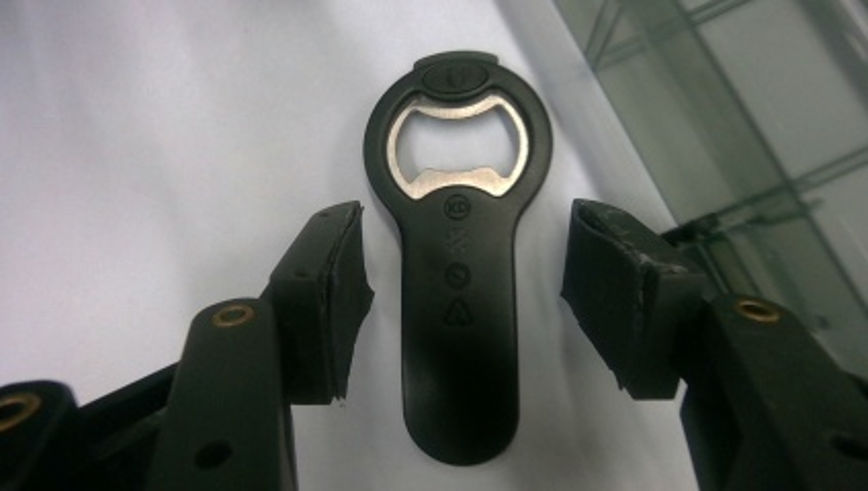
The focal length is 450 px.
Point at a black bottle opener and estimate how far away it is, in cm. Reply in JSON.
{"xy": [457, 209], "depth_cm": 10.4}
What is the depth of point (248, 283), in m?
0.12
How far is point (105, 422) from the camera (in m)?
0.07
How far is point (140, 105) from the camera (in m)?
0.13
